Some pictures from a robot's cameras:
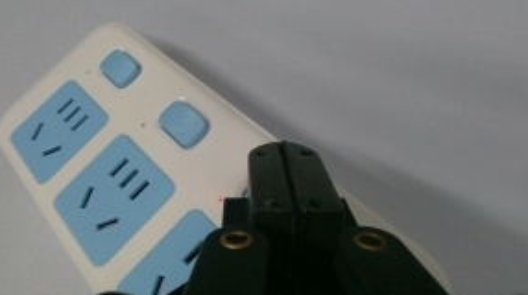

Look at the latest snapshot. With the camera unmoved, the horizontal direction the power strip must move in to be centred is right.
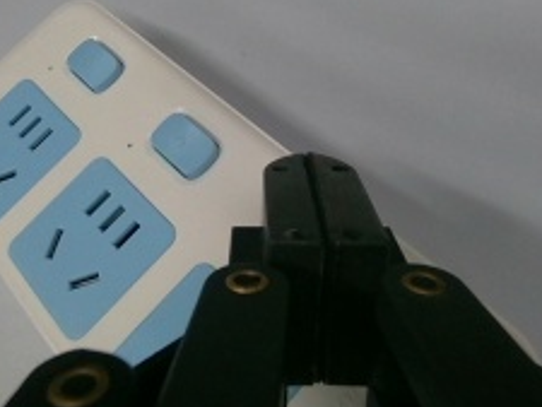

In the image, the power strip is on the left.
